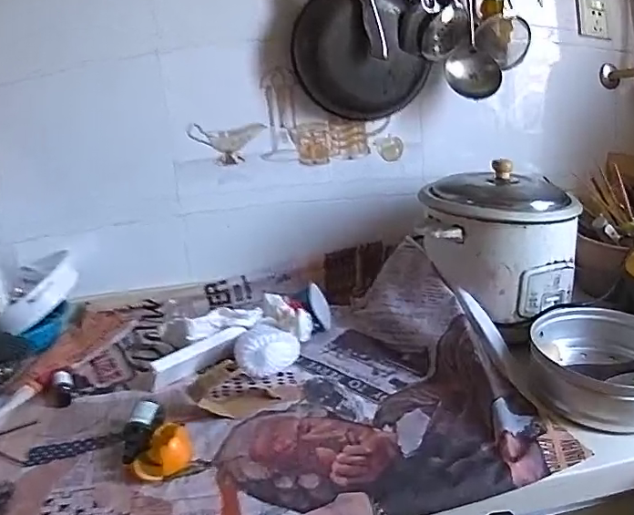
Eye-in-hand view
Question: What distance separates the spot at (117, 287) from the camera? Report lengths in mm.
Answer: 923 millimetres

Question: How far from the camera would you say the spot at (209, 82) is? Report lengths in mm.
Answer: 856 millimetres

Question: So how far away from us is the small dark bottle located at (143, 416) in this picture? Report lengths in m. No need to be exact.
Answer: 0.56 metres

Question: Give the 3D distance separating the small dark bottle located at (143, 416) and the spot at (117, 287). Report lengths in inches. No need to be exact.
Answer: 16 inches

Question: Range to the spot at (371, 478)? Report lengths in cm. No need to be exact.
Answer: 51 centimetres

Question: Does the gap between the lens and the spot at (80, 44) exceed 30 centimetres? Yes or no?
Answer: Yes

